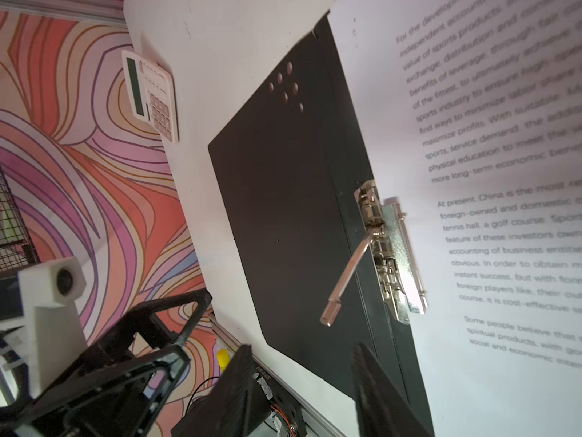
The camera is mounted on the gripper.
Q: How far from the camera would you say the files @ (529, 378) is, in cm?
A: 12.4 centimetres
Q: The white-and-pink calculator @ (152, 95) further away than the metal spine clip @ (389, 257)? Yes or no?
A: yes
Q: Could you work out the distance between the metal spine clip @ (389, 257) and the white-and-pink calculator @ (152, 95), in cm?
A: 49.9 centimetres
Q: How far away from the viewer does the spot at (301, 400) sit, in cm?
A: 36.0 centimetres
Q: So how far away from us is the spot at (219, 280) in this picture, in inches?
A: 20.5 inches
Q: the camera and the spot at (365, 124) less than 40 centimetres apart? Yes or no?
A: yes
